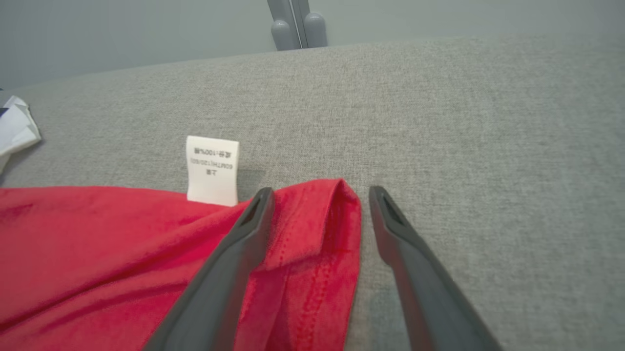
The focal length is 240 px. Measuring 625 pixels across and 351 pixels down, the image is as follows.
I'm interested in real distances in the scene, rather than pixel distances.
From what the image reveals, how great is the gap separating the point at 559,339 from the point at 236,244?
0.384 ft

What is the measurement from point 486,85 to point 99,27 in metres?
0.728

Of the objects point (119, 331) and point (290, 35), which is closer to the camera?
point (119, 331)

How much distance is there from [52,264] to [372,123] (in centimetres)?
18.6

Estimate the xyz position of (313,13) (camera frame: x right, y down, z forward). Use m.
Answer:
(0.002, -0.308, 0.453)

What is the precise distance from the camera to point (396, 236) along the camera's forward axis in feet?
0.256

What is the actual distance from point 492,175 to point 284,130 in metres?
0.111

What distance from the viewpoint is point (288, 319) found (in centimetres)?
9.2

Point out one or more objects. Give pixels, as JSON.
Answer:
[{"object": "white care label", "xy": [212, 167]}]

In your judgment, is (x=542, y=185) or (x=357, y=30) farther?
(x=357, y=30)

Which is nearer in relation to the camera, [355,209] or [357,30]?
[355,209]

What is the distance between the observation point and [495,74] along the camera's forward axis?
0.149m

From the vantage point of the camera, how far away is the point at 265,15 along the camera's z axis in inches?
18.03

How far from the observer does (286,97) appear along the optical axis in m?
0.165

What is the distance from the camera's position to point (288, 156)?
0.444ft

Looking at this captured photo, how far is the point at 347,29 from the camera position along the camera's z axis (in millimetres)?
471

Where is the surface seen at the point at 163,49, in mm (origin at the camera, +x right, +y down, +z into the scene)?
(-340, -288, 541)

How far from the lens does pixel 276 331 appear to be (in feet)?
0.298
